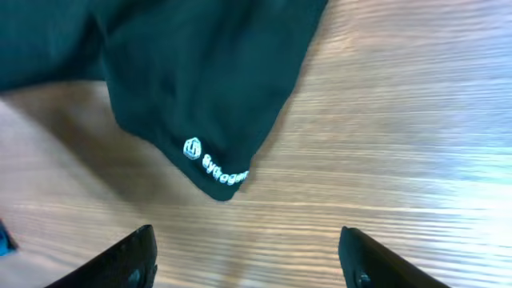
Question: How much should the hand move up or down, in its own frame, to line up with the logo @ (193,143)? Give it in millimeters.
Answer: Down: 26 millimeters.

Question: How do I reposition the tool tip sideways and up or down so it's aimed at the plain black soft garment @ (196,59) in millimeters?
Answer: Left: 48 millimeters, then up: 45 millimeters.

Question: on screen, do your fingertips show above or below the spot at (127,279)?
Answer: Above.

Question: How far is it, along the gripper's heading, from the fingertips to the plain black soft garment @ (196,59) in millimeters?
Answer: 149 millimeters.

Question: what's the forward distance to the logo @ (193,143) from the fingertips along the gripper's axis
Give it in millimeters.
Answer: 141 millimeters.

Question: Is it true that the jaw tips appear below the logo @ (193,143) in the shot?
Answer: Yes.

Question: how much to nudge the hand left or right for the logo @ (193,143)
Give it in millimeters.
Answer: Left: 55 millimeters.

